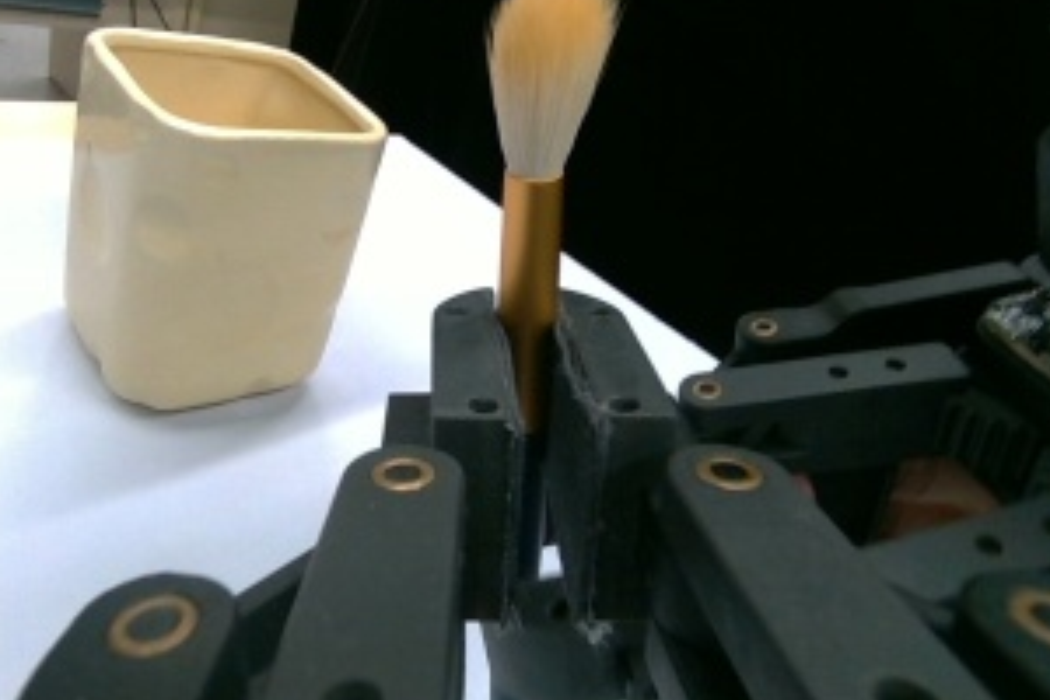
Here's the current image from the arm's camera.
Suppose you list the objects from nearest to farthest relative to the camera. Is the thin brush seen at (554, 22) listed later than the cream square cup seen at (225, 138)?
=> No.
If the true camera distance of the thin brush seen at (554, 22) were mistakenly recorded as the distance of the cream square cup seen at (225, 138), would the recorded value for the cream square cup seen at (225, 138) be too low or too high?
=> Too low.
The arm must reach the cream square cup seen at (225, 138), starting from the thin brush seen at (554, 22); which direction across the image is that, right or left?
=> Left.
